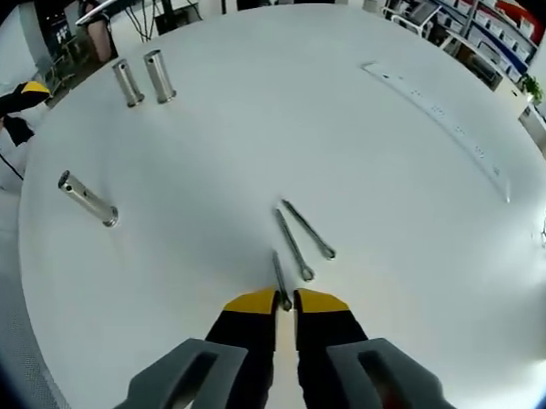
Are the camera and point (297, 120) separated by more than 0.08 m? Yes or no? yes
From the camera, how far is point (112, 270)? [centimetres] 12.5 cm
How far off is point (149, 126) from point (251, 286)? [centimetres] 19.1 cm
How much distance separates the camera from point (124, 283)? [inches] 4.8 in
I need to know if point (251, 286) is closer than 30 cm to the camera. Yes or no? yes
